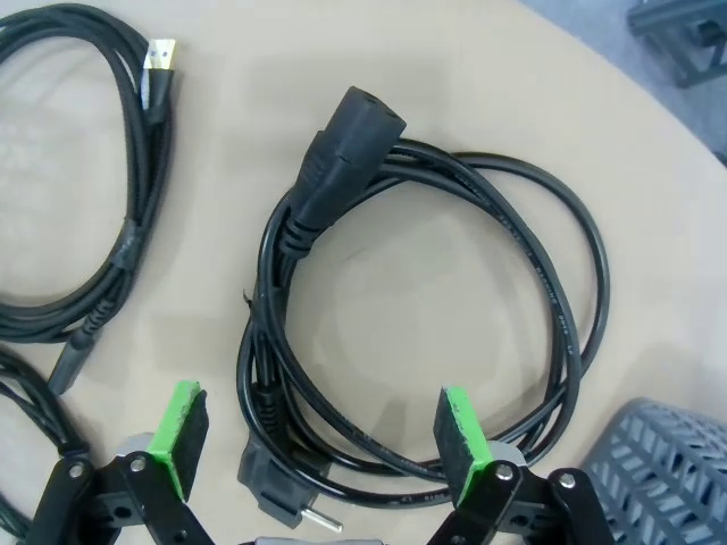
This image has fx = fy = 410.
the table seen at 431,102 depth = 15.0cm.
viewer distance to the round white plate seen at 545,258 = Can't see any round white plate.
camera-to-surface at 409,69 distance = 14.6cm.
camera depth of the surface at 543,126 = 15.4cm.
